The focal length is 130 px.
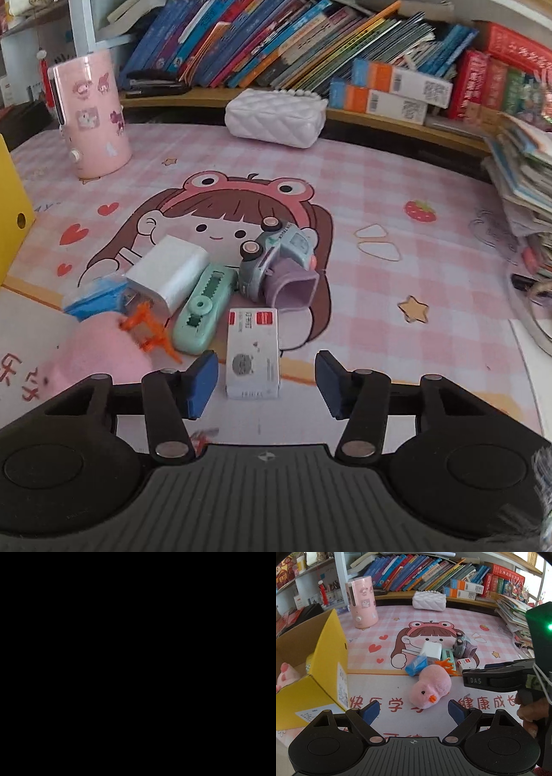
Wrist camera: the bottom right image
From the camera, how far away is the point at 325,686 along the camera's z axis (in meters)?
0.134

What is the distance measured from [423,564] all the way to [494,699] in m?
0.557

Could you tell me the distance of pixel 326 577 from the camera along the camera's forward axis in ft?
1.842

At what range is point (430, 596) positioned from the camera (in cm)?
40.8

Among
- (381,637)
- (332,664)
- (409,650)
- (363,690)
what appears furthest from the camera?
(381,637)

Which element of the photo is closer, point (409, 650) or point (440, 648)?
point (440, 648)

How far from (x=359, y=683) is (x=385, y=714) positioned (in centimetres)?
8.7

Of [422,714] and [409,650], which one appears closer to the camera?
[422,714]

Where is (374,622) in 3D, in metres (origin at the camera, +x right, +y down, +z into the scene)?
(-0.130, -0.157, 0.379)

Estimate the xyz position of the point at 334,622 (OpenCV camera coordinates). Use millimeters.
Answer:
(-171, -104, 222)

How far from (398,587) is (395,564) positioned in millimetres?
121

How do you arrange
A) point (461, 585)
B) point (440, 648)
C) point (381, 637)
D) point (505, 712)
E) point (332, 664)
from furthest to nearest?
point (461, 585)
point (381, 637)
point (440, 648)
point (332, 664)
point (505, 712)

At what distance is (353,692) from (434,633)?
0.255 meters

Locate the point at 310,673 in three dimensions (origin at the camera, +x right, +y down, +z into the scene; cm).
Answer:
(-11.4, 0.2, 10.6)

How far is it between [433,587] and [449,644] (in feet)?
1.165

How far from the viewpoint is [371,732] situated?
2.61 inches

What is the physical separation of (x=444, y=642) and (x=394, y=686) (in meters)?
0.175

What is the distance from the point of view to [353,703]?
211mm

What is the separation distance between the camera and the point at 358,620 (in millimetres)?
346

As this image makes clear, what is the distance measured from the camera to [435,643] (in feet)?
0.901

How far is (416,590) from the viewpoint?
20.65 inches

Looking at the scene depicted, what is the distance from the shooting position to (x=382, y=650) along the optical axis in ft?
0.987

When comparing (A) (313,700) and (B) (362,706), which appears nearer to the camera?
(A) (313,700)
